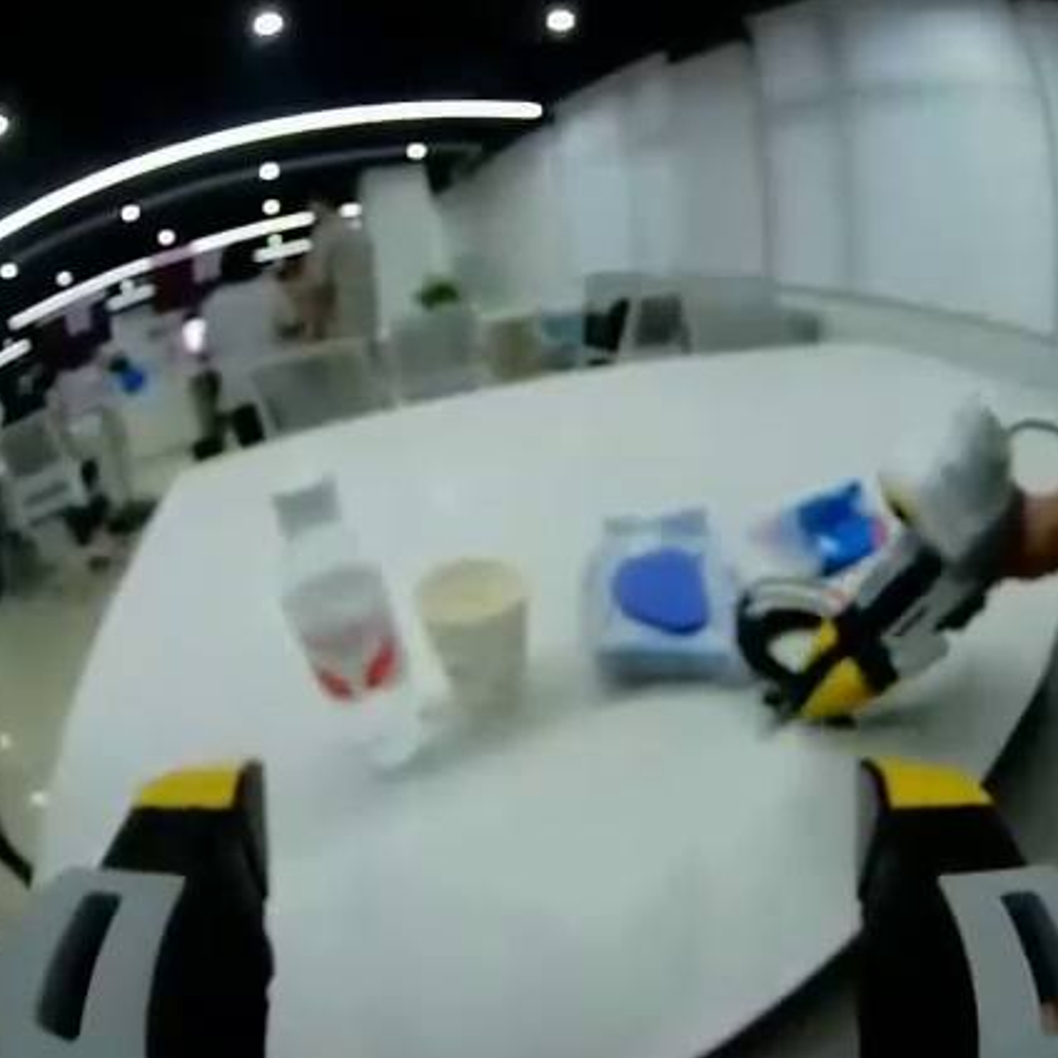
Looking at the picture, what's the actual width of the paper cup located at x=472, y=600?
It's about 56 millimetres across.

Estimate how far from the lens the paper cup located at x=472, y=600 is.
307 millimetres, roughly.

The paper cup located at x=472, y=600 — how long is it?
Maybe 99 millimetres.

